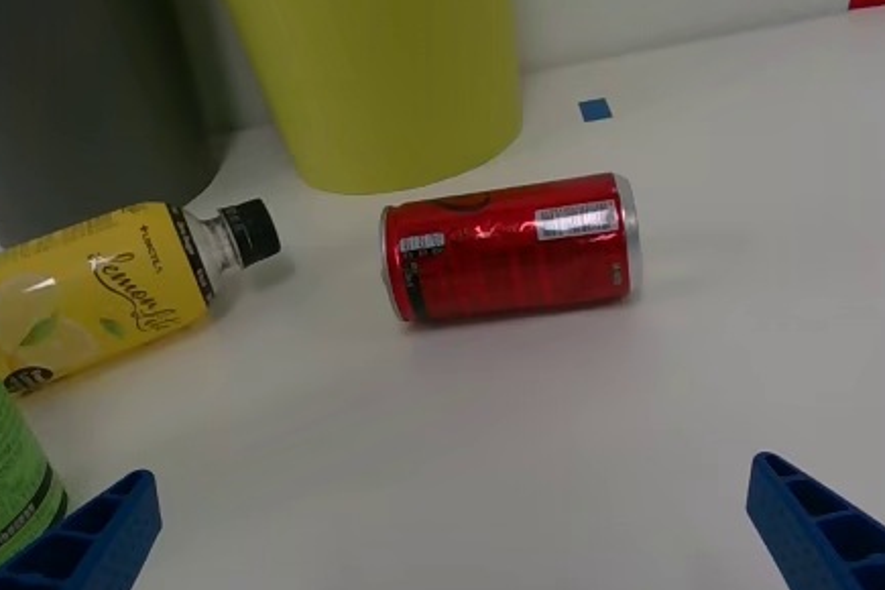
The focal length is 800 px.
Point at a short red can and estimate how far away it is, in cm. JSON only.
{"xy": [511, 245], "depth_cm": 32.4}
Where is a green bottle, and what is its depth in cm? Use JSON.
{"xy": [1, 468], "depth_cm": 25.6}
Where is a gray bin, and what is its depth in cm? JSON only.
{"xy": [62, 47], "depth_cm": 44.6}
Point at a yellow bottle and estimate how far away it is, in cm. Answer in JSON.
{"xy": [102, 296], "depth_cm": 35.4}
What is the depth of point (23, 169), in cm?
47.5
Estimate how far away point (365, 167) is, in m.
0.482
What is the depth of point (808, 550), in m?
0.120
